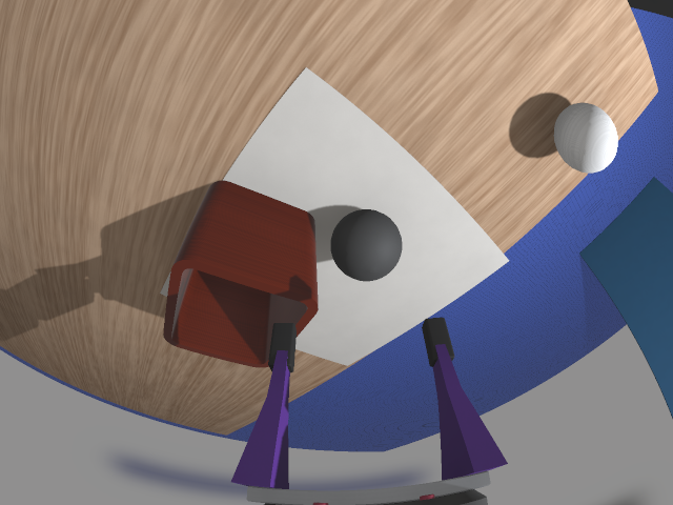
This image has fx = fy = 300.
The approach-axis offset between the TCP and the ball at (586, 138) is 3.6 inches.
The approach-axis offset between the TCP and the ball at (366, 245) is 3.1 inches.
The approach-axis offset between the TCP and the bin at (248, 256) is 2.0 inches.
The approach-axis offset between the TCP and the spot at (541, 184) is 5.5 inches.
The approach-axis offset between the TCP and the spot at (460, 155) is 5.3 inches.
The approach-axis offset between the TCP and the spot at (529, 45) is 5.4 inches.
